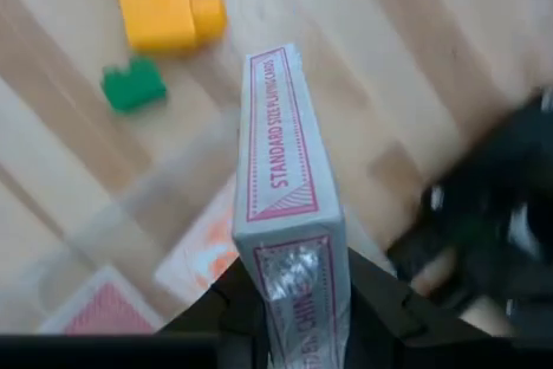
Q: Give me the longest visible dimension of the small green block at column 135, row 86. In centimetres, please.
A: Roughly 3 cm.
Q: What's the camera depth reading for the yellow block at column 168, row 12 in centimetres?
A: I'd say 21 cm.
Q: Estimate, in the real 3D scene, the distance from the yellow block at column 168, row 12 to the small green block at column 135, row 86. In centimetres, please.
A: roughly 5 cm
